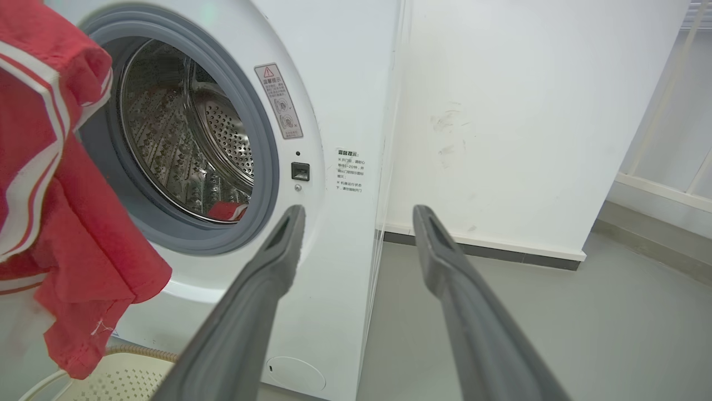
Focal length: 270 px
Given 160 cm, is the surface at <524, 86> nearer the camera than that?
yes
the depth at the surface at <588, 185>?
Roughly 79.3 cm from the viewpoint.
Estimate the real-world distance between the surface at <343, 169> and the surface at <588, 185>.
Best guess: 86.1 cm.
